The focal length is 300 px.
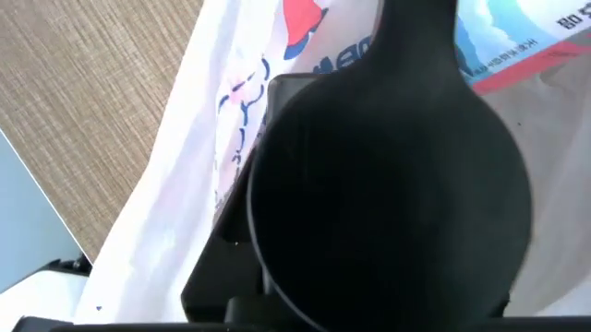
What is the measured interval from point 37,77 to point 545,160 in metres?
0.307

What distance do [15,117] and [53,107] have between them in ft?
0.074

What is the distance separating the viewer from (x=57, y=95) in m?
0.181

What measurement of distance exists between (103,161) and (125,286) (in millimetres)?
74

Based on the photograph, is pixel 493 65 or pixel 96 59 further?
pixel 96 59

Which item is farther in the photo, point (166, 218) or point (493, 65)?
point (166, 218)

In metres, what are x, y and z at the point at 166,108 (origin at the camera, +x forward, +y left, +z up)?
(0.182, 0.077, 0.034)

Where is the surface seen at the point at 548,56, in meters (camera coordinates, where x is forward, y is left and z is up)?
(0.106, -0.091, 0.039)

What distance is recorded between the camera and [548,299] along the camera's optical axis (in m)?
0.185

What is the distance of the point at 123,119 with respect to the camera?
7.16 inches

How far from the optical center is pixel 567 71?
0.179 m

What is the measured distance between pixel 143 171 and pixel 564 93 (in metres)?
0.256

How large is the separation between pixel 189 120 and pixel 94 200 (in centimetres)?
7.3

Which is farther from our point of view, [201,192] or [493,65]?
[201,192]

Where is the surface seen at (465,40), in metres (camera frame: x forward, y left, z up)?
(0.117, -0.068, 0.049)

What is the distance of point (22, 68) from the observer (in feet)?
0.595

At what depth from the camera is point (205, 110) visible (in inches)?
7.11

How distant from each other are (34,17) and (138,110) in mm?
86

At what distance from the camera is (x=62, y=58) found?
18.3 cm

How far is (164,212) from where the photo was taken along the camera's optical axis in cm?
17.8

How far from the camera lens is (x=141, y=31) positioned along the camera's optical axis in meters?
0.185
